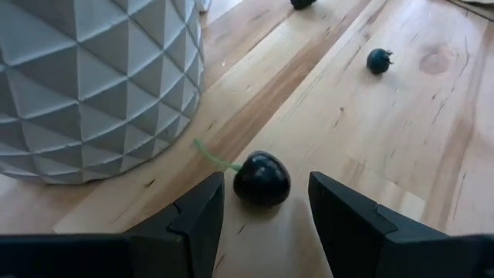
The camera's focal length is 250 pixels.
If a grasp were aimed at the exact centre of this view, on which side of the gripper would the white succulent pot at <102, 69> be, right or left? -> left
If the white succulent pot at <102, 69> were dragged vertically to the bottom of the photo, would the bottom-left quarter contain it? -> yes
